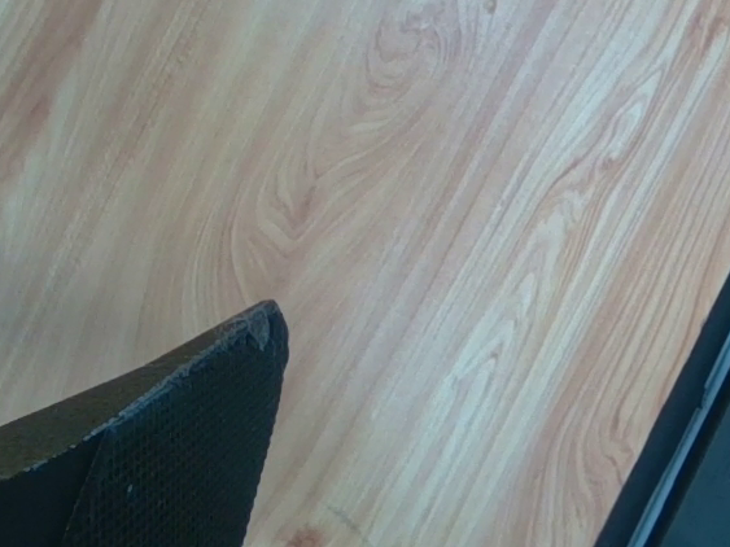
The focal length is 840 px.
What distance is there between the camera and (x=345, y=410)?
0.327 m

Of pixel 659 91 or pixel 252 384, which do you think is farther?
pixel 659 91

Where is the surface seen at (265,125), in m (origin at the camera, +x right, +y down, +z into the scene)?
(-0.033, -0.052, 0.302)

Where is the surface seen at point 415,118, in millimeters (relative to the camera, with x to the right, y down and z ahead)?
(19, -57, 309)

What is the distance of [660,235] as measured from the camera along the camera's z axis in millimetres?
334

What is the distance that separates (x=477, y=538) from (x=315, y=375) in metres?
0.098

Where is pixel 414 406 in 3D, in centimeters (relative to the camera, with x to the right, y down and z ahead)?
(2.0, 5.1, 33.1)

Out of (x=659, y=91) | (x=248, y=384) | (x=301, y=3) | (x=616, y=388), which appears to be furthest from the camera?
(x=616, y=388)

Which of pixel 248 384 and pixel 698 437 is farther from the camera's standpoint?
pixel 698 437

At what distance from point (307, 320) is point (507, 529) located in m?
0.122

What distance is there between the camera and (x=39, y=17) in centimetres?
28.5

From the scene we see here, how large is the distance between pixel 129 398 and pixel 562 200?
24.5cm

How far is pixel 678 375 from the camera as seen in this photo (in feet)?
1.141

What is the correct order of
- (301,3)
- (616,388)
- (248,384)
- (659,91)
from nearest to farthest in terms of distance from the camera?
(248,384), (301,3), (659,91), (616,388)

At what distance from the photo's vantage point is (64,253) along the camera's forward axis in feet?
0.986

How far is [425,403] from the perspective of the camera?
0.332 metres

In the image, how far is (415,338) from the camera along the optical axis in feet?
1.069

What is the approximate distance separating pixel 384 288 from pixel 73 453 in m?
0.233

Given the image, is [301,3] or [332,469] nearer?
[301,3]

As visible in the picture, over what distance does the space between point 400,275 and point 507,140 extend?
65 millimetres

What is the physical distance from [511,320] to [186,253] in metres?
0.123

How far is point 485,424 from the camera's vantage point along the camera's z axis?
337mm

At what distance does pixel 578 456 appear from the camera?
34.7cm
